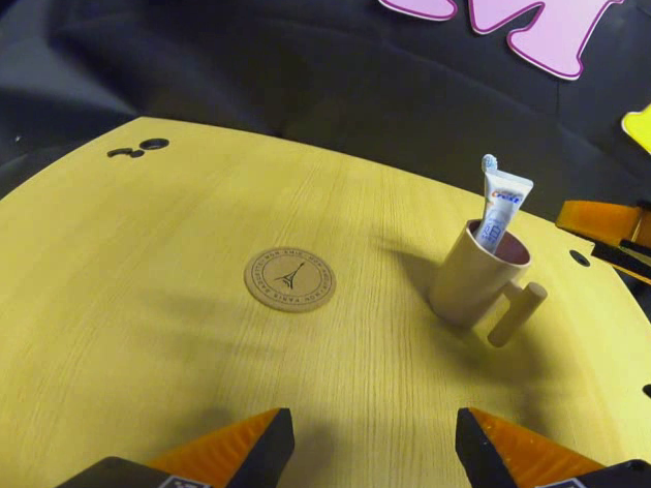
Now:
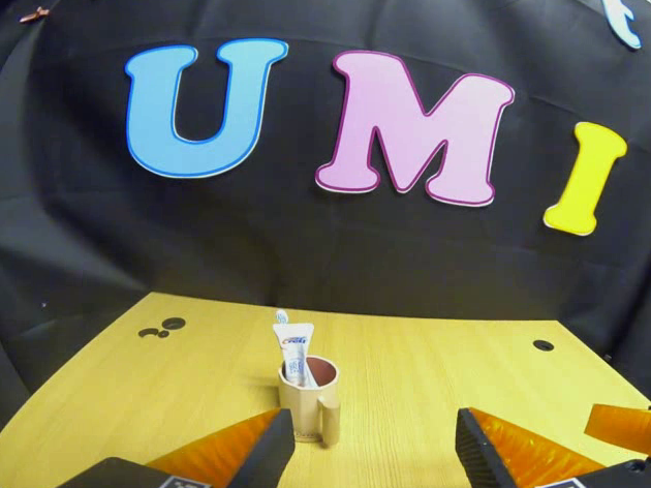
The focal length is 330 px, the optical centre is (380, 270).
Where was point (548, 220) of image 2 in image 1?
[626, 125]
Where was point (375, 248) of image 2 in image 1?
[428, 91]
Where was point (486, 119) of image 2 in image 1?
[590, 4]
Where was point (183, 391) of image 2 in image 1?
[134, 220]
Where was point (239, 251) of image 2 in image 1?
[257, 69]
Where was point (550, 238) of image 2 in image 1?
[621, 144]
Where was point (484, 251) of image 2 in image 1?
[550, 132]
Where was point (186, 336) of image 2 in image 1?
[163, 158]
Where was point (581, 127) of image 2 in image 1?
out of view
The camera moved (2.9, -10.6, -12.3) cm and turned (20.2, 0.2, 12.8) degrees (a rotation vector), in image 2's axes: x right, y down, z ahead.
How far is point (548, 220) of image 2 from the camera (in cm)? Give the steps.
In image 1: (626, 125)
Lens distortion: too large to triangulate
Depth by eye ≈ 66.0 cm
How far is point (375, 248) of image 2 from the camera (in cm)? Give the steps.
In image 1: (428, 91)
Lens distortion: too large to triangulate
Depth by eye ≈ 65.4 cm
